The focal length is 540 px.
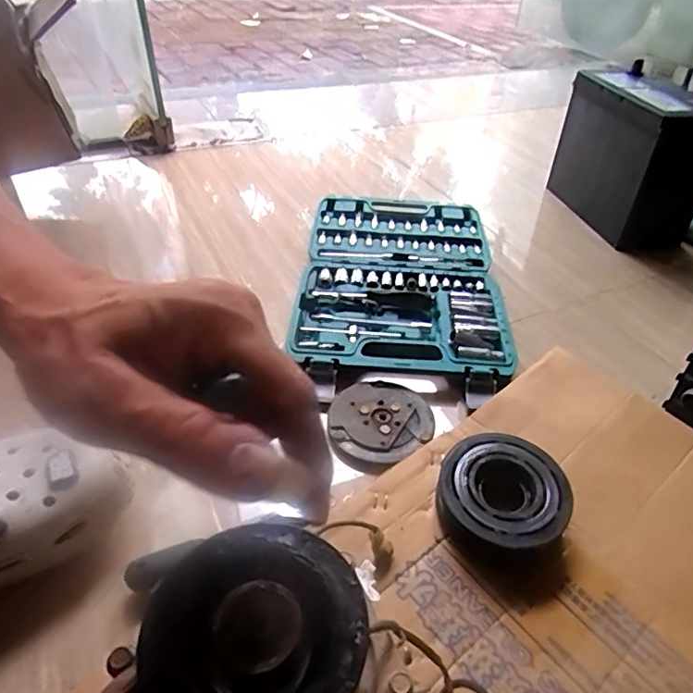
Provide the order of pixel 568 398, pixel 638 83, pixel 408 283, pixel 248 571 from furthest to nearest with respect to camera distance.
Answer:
pixel 638 83, pixel 408 283, pixel 568 398, pixel 248 571

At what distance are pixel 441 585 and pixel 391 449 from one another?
0.13 m

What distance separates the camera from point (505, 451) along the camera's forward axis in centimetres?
44.6

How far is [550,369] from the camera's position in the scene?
1.817 ft

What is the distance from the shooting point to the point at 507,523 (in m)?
0.40

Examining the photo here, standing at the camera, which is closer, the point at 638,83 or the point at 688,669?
the point at 688,669

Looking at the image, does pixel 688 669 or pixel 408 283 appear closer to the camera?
pixel 688 669

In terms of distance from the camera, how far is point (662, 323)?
677 mm

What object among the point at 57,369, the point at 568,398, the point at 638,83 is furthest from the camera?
the point at 638,83

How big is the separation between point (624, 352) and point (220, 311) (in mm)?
587

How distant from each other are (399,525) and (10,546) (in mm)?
271

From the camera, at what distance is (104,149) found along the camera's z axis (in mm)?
1011

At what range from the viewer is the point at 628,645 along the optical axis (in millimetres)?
368

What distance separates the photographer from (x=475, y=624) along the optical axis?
1.249ft

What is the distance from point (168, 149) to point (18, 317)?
2.921 feet

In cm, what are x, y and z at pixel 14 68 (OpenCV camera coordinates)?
(-40.8, -34.4, 68.7)

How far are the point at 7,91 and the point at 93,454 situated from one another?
0.54 metres

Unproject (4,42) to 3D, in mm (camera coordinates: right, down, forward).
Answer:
(-411, -367, 670)

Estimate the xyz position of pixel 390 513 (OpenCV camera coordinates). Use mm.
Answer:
(37, 136, 445)

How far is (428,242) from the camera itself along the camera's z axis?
2.454 feet

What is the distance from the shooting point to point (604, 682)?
0.35m

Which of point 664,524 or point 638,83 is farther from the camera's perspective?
point 638,83

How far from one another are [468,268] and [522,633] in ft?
1.45
